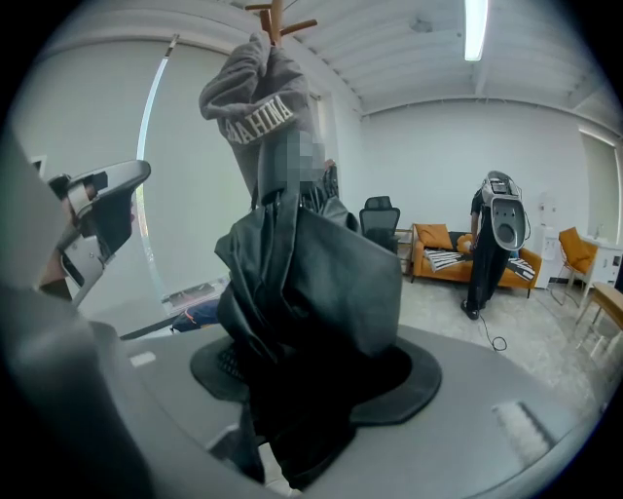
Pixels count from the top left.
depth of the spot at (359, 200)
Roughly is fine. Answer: 7 feet.
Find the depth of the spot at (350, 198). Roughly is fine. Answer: 6 feet.
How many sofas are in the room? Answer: Just one
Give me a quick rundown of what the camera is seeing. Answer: A wide fisheye view of a bright, white-walled room, with a grey cap and black bag-like items hanging from a wooden stand up close. Further back there's an orange sofa, a black office chair and someone in dark clothes partly hidden behind a piece of equipment. Part of the grey and black gripper hardware fills the bottom of the frame.
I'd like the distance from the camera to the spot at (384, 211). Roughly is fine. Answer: 6 feet.
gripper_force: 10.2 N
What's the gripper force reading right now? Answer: The gripper force reads 10.2 N.
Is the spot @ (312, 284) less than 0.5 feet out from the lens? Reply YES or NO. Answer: YES.
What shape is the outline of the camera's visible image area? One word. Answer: Round
